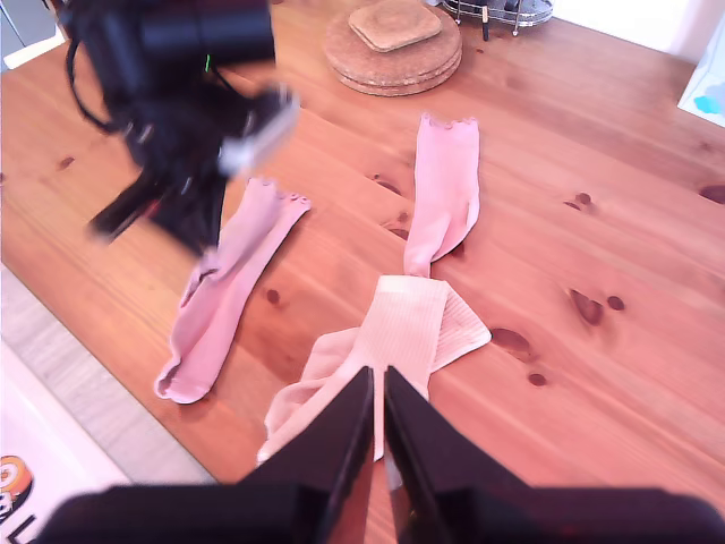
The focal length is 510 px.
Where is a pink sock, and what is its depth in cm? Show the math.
Position in the image: (228, 272)
Edge pixels: (191, 275), (244, 304)
Span in pixels = sqrt((244 - 191)^2 + (304 - 275)^2) = 60 px
Actual span ≈ 6.0 cm
Depth = focal length * actual span / span in pixels = 510 * 6.0 / 60 = 51.0 cm
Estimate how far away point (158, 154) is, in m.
0.342
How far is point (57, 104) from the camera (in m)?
0.681
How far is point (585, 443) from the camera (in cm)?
39.1
